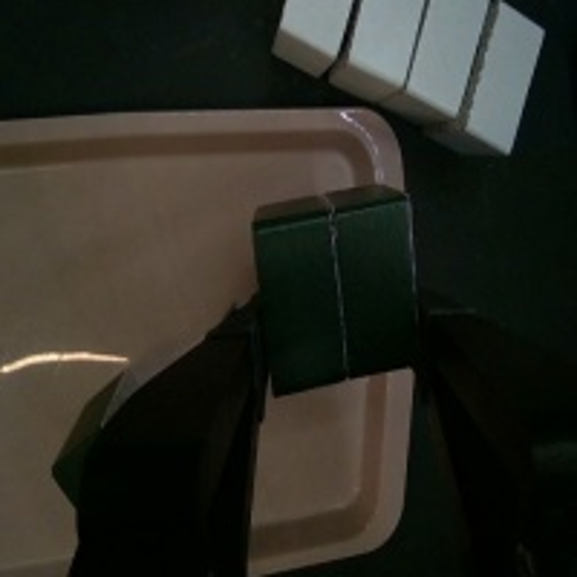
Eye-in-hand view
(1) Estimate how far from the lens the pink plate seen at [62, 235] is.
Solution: 19.2cm.
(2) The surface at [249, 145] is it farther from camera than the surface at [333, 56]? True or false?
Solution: True.
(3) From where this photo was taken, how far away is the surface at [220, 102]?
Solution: 19.4cm.
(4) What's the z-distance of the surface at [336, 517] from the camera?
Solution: 22.1cm.
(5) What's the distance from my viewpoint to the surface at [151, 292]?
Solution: 19.9cm.
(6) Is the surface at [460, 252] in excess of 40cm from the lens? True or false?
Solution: False.
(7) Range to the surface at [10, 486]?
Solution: 20.2cm.
